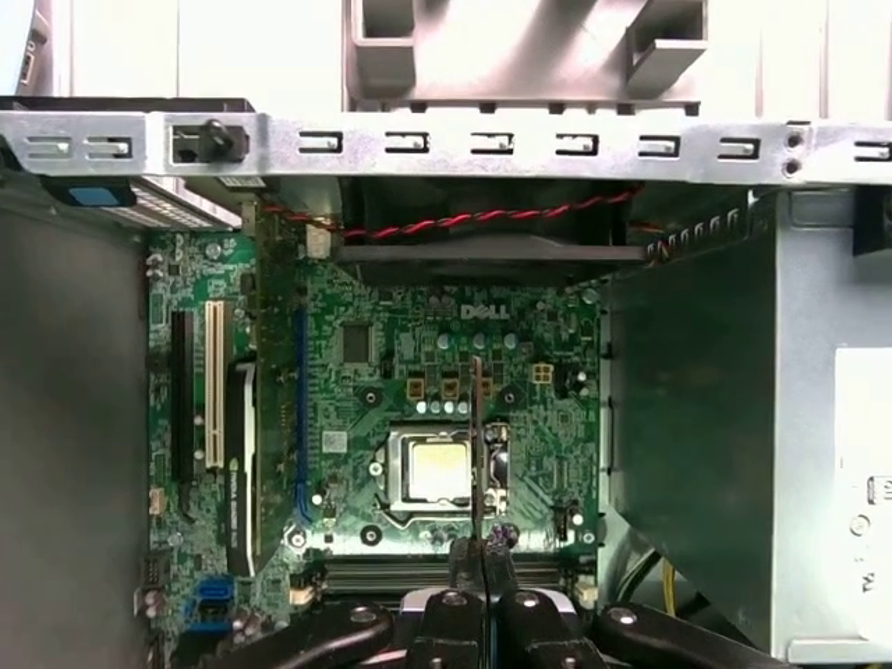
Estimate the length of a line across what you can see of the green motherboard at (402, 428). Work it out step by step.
Actual size ≈ 24.2 cm
Opposite edges: (150, 431), (597, 426)
Apparent size = √((597 - 150)² + (431 - 426)²) = 447 px
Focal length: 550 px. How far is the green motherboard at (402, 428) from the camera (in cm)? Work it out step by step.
Depth = focal length · actual size / apparent size = 550 · 24.2 / 447 = 29.8 cm
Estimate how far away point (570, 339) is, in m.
0.302
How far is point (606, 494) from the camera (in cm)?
31.2
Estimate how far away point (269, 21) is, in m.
0.309
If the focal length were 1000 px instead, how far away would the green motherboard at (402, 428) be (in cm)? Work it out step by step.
Depth = focal length · actual size / apparent size = 1000 · 24.2 / 447 = 54.1 cm
